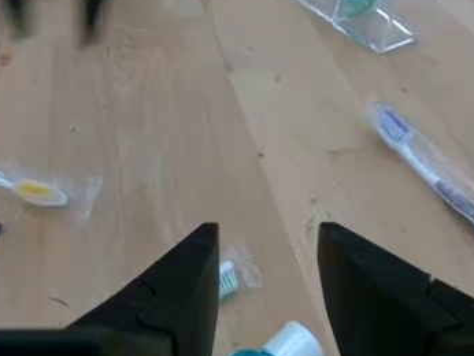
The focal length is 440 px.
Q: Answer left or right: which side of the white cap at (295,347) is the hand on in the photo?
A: left
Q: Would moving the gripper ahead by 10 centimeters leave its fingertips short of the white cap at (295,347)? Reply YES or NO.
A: NO.
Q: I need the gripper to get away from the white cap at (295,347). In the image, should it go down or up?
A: up
